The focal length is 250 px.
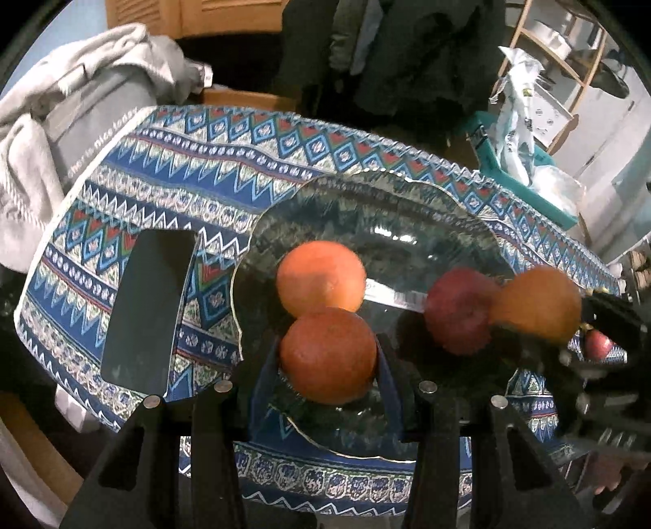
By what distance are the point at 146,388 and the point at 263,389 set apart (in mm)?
142

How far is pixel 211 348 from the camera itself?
18.1 centimetres

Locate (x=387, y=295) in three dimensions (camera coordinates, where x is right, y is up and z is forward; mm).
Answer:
(57, -19, 216)

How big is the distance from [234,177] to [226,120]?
4.17 inches

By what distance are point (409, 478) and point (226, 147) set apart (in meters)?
0.383

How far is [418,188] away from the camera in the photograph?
225 mm

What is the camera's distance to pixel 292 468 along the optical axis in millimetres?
137

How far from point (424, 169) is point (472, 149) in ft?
0.954

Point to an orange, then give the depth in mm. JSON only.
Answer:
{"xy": [328, 354], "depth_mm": 98}

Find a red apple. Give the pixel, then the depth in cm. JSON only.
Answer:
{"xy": [460, 311], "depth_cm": 15.7}

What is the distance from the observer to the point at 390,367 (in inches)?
3.52

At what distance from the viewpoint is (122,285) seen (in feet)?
0.586

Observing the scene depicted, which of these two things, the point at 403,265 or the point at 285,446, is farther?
the point at 403,265

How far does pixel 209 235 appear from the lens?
226 millimetres

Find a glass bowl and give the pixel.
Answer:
(407, 195)

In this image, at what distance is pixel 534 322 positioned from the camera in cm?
8.4

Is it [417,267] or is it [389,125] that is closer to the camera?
[417,267]

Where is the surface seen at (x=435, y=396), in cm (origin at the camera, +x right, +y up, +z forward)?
(3.7, -4.1, 7.0)

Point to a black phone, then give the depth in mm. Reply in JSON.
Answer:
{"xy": [151, 309], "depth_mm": 175}

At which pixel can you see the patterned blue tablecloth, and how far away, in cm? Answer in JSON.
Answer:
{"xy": [163, 171], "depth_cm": 23.6}

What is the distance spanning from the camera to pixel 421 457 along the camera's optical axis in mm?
49

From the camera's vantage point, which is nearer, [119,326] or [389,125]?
[119,326]
